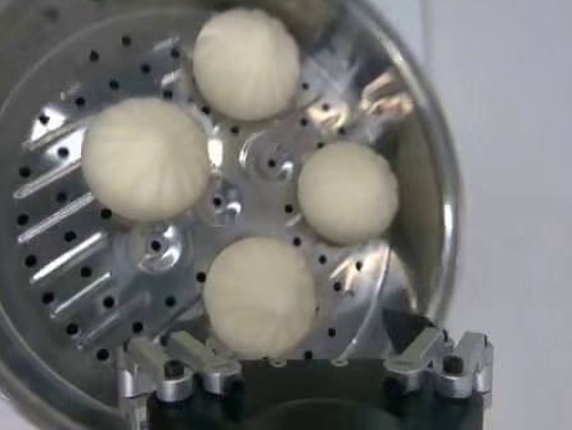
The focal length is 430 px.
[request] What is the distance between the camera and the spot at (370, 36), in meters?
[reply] 0.287
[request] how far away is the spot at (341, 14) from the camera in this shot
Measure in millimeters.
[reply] 288
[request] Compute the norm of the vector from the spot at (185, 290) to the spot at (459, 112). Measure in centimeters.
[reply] 37.1
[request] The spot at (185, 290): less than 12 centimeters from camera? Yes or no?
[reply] No
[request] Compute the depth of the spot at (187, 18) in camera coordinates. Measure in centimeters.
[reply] 30.3
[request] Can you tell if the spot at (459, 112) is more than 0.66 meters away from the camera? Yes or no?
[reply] No
